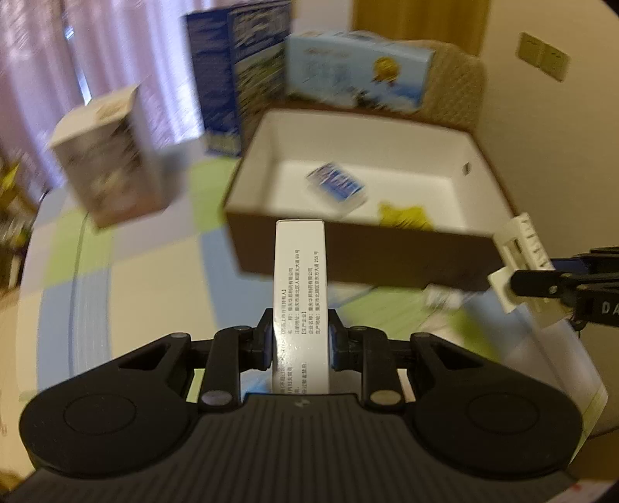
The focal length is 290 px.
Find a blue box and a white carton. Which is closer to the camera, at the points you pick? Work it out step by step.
Blue box: pixel (237, 42), depth ≈ 34.8 cm
White carton: pixel (301, 365), depth ≈ 12.0 cm
Compare the depths: 12.0 < 34.8
Closer to the camera: white carton
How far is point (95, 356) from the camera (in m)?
0.277
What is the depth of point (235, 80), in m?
0.389
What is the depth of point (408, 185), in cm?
47.6
